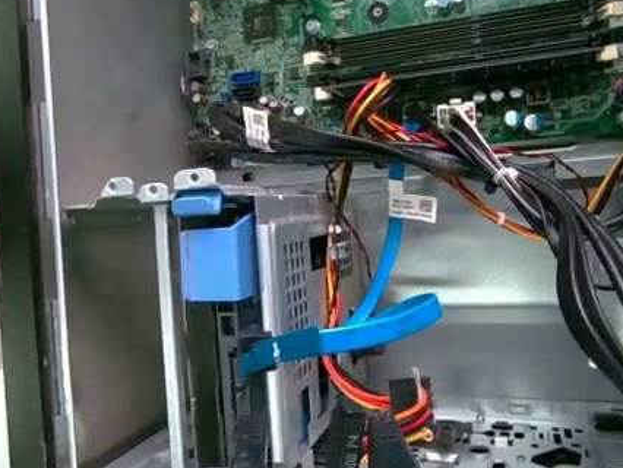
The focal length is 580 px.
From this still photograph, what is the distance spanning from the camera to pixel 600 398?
0.32 metres

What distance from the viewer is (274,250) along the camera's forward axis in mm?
220

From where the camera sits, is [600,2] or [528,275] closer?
[600,2]

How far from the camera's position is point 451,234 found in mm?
334

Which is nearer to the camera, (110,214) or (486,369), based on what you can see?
(110,214)

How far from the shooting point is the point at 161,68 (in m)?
0.33

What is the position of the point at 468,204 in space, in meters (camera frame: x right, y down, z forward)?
(0.088, -0.017, 0.330)

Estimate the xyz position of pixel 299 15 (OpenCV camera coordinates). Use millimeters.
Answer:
(-7, -129, 337)

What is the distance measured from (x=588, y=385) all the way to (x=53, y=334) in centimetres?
26.8

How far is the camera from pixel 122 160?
0.943 feet

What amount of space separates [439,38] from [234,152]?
0.411ft

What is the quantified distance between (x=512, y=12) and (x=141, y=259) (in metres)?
0.23

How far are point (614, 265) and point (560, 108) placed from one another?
0.11 metres

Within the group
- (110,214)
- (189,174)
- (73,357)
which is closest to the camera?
(189,174)

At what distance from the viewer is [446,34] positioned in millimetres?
307

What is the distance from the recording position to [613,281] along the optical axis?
0.22 meters

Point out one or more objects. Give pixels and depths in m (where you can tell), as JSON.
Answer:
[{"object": "silver perforated cage", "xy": [291, 274], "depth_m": 0.238}, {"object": "flat blue cable", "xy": [386, 325]}, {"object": "black connector", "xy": [345, 442], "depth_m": 0.167}]

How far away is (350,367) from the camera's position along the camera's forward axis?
0.31 metres
